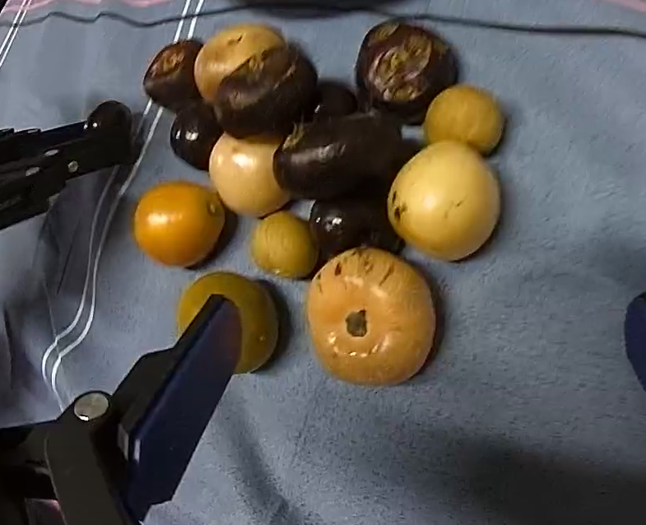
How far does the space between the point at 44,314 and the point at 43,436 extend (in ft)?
0.792

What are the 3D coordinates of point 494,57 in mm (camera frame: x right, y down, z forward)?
(67, -81, 180)

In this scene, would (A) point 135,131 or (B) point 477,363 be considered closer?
(B) point 477,363

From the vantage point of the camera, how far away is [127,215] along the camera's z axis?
0.862ft

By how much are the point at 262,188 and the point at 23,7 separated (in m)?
0.445

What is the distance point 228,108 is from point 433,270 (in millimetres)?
96

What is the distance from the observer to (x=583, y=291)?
0.483 ft

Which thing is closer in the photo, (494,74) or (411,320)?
(411,320)

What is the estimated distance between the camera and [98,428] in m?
0.079

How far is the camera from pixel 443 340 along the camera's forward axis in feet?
0.555

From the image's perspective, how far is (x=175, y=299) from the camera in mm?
231

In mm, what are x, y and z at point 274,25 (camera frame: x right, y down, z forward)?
(-30, -121, 244)

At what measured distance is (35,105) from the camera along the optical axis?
1.145ft

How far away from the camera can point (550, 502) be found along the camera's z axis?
0.456ft

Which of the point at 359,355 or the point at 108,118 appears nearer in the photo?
the point at 359,355

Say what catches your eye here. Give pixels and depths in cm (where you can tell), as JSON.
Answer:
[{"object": "olive-yellow fruit", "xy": [246, 314]}, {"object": "dark stem pit", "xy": [356, 324], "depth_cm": 15.9}]

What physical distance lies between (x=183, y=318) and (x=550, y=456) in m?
0.136

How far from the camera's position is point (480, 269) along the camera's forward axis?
166 millimetres
